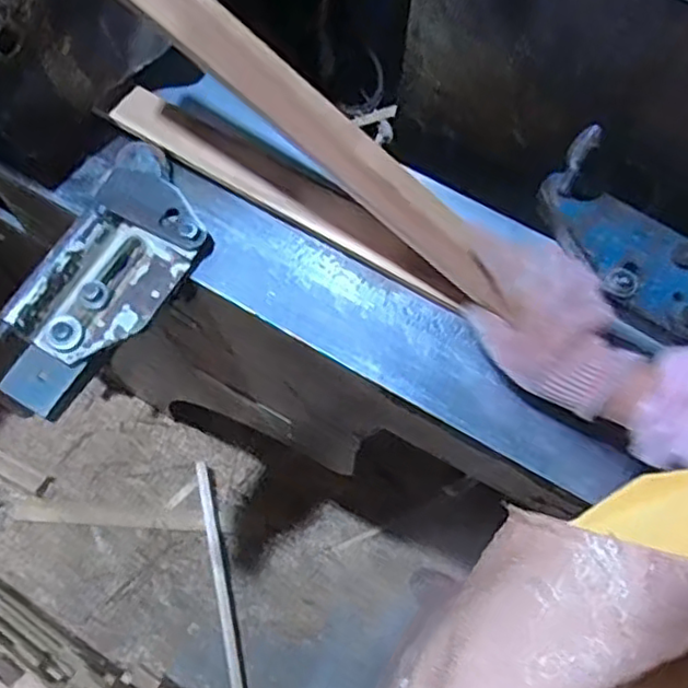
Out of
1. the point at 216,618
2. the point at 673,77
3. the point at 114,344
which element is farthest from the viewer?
the point at 216,618

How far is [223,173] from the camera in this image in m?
0.68

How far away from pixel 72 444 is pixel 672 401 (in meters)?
1.16

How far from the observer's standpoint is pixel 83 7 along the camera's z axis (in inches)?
24.90

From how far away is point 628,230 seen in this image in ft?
2.09

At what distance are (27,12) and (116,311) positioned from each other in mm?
255

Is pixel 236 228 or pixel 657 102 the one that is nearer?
pixel 657 102

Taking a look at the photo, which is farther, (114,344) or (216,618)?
(216,618)

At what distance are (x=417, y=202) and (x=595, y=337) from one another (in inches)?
7.09

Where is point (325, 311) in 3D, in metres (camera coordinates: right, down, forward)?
(-0.018, -0.029, 0.650)

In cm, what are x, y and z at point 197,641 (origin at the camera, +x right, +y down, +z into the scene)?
(-27.3, 55.5, 125.2)

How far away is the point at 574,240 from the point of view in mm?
638

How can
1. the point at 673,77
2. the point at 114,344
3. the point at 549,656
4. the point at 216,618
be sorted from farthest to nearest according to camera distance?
the point at 216,618
the point at 114,344
the point at 673,77
the point at 549,656

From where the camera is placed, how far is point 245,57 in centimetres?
54.1

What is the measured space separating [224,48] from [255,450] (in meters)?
0.93

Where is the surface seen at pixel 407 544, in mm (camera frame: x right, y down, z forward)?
(120, 384, 1314)

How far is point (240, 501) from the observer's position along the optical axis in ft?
4.40

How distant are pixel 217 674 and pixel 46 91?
3.332 feet

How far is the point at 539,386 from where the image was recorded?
1.903 feet

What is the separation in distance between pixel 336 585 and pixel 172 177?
34.67 inches

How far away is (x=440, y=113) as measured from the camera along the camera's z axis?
0.72m

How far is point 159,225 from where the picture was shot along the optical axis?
2.157ft

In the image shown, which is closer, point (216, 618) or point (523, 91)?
point (523, 91)
